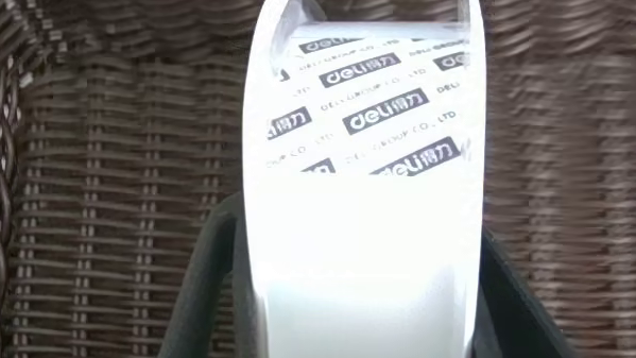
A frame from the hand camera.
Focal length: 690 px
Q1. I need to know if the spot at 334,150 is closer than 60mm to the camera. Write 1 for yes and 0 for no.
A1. 0

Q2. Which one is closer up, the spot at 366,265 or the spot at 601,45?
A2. The spot at 366,265.

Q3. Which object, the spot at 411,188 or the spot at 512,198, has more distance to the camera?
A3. The spot at 512,198.

